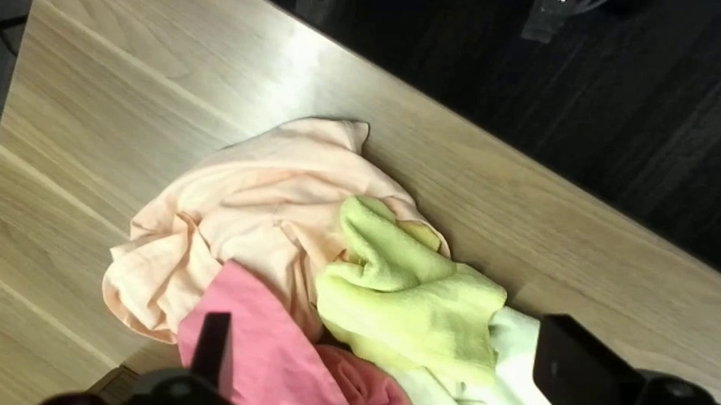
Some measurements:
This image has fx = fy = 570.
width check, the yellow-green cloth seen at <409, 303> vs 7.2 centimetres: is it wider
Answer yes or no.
Yes
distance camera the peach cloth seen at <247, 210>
49.8 centimetres
